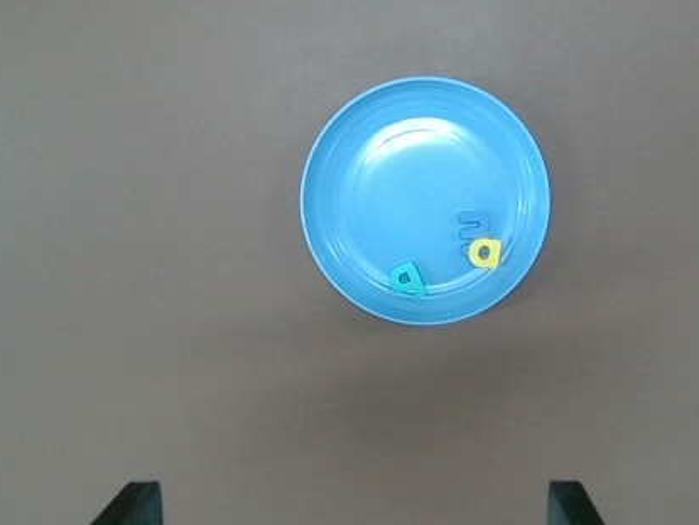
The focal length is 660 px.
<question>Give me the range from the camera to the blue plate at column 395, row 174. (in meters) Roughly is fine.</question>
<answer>0.53</answer>
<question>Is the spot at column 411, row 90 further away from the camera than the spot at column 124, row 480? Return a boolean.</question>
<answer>False</answer>
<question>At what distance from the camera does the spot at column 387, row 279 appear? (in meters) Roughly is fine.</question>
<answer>0.54</answer>
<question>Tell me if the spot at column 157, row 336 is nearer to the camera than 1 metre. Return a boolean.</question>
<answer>True</answer>
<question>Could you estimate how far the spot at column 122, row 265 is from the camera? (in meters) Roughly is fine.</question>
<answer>0.57</answer>
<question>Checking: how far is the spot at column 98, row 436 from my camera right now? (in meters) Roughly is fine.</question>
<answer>0.60</answer>
